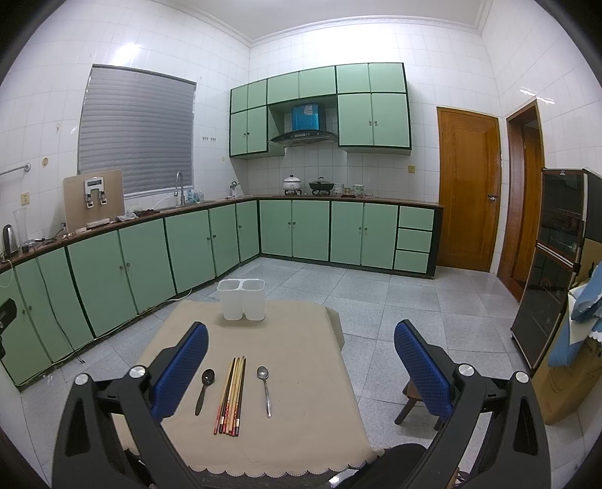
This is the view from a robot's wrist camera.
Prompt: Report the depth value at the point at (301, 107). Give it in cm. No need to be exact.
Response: Estimated at 247 centimetres.

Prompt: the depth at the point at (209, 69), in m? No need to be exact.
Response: Around 2.16 metres.

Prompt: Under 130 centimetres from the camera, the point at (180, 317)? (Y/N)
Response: Y.

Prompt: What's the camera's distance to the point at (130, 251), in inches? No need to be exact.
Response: That's 54 inches.

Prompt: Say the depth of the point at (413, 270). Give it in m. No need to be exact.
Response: Estimated at 2.28 metres.

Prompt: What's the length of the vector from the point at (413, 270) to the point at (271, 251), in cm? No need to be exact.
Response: ~175 centimetres

